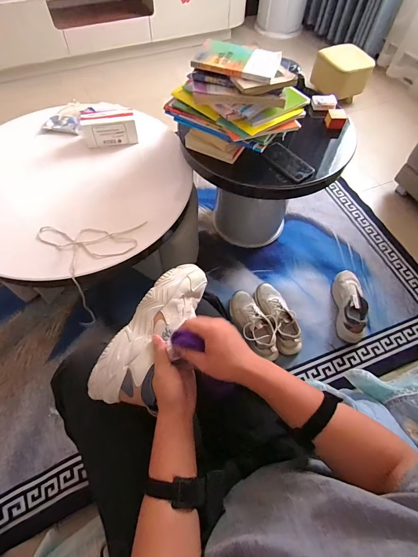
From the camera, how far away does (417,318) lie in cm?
123.5

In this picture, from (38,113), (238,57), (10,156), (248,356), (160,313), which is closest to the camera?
(248,356)

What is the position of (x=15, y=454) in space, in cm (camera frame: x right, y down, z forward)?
(-57.9, 52.7, 90.4)

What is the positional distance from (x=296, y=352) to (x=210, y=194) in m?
0.92

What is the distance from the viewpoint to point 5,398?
100.4 cm

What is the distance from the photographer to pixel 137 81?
2237 millimetres

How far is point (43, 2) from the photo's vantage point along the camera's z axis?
1.76 metres

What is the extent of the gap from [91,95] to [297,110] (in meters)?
1.92

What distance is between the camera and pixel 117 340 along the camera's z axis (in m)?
0.50

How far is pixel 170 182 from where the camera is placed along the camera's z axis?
3.530ft

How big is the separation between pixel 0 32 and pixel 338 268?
231.2cm

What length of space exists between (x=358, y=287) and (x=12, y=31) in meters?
2.38

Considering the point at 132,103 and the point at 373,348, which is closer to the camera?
the point at 373,348

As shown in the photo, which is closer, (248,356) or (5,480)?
(248,356)

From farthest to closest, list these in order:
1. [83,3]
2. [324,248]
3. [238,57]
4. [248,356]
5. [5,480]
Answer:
1. [83,3]
2. [324,248]
3. [5,480]
4. [238,57]
5. [248,356]

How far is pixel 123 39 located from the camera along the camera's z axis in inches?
81.15

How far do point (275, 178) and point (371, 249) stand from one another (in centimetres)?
76.3

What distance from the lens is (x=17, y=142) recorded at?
1050mm

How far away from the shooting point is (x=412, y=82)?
77.72 inches

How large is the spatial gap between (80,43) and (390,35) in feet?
6.59

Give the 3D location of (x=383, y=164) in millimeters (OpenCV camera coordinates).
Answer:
(938, -612, 1628)

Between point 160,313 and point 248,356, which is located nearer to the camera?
point 248,356

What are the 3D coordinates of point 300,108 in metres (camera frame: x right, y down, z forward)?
(0.255, -0.476, 0.847)
